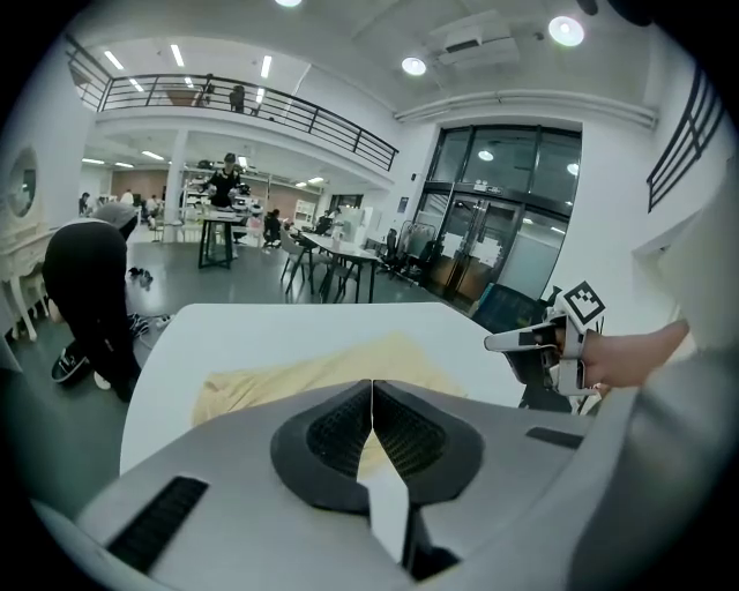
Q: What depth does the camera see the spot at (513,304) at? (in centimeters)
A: Its depth is about 106.7 cm.
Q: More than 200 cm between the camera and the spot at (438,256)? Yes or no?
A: yes
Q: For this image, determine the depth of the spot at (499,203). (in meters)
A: Maybe 2.932 m.
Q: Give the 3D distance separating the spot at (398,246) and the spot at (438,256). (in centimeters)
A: Estimated: 109.7 cm.
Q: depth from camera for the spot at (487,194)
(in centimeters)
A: 304.6 cm or so.
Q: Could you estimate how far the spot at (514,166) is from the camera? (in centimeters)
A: 261.8 cm, roughly.
